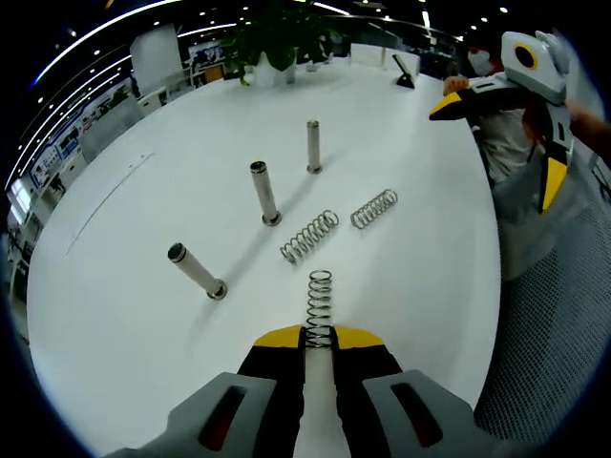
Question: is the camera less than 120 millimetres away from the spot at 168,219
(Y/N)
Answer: N

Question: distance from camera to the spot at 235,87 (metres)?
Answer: 0.572 metres

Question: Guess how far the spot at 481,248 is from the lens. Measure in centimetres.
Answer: 15.5 centimetres

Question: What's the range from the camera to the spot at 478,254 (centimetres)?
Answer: 15.2 centimetres

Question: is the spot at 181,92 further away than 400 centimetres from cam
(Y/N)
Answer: N

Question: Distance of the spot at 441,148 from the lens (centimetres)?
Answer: 26.8 centimetres

